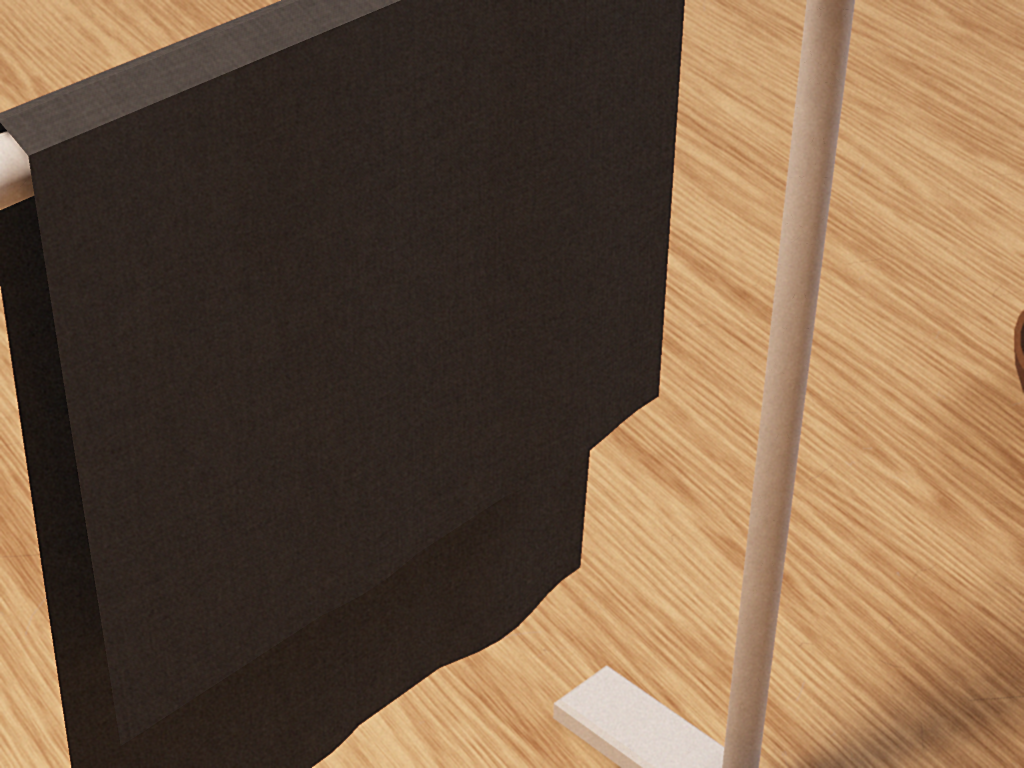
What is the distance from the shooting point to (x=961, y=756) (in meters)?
0.817

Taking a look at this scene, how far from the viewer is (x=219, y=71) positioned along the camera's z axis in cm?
42.7

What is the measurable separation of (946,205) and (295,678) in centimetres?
66.3

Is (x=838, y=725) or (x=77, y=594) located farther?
(x=838, y=725)

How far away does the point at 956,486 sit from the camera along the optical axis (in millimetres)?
948

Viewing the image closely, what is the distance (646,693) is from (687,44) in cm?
56.2

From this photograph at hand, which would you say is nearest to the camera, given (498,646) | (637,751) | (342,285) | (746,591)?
(342,285)

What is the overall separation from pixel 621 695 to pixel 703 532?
0.119 metres

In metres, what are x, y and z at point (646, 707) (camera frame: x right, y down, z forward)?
(0.052, 0.125, 0.818)

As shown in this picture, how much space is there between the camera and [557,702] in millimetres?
821

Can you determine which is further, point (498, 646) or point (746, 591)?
point (498, 646)

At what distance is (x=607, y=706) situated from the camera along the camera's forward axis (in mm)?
818

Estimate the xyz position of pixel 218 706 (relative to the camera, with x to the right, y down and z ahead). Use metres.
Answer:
(-0.076, 0.084, 0.551)

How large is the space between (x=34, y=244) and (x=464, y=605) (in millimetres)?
222

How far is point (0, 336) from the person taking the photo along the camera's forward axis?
3.370ft

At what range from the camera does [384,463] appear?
1.695 ft

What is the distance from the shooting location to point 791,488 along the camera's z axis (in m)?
0.692

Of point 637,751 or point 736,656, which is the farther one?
point 637,751

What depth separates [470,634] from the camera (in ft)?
2.054

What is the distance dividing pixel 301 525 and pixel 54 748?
13.67 inches

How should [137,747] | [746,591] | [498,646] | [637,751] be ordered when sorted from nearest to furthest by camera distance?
[137,747], [746,591], [637,751], [498,646]

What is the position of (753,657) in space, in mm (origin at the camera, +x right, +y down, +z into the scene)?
(84, 95, 734)
